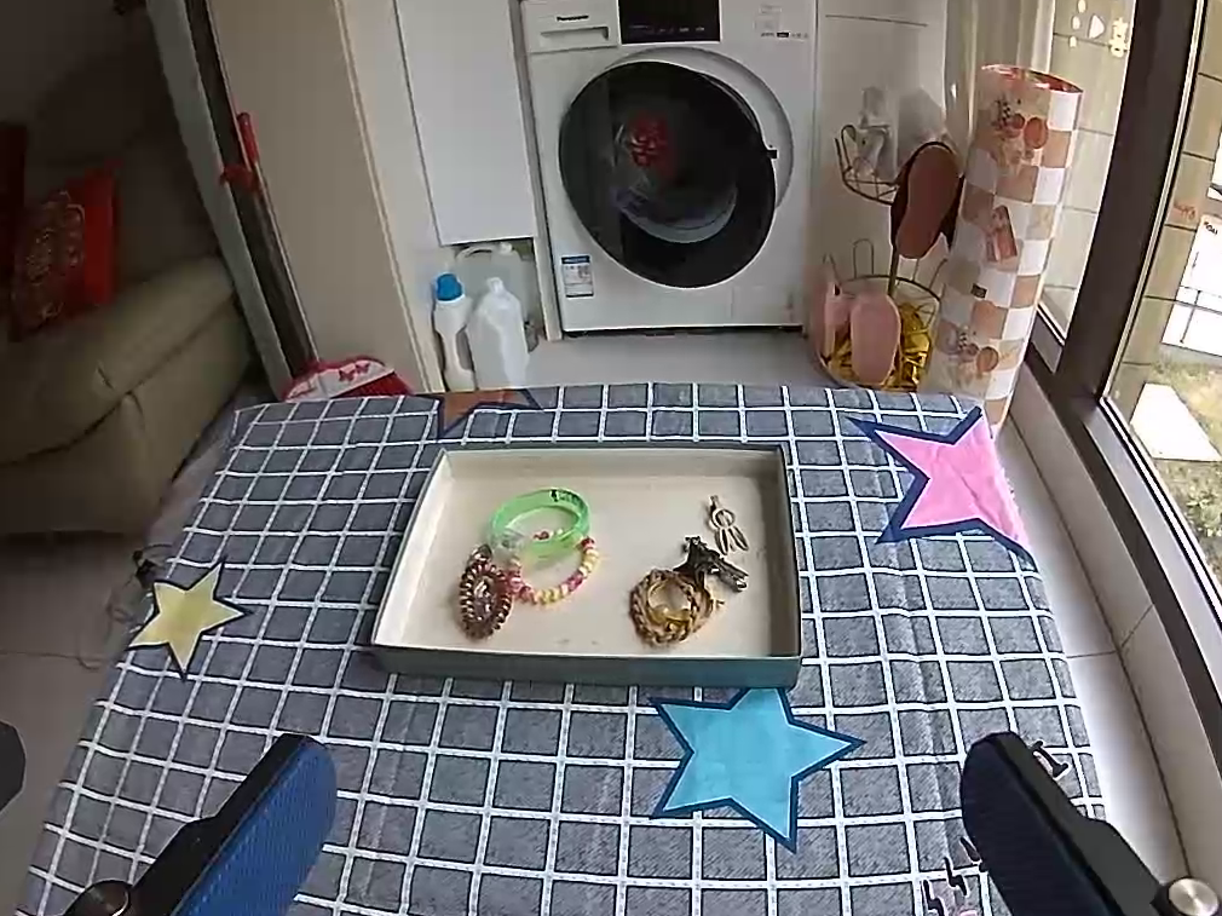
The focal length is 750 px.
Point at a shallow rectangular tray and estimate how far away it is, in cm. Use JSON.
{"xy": [587, 664], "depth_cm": 47.1}
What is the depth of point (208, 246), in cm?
133.5
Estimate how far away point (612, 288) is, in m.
1.66
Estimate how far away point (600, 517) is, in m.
0.59
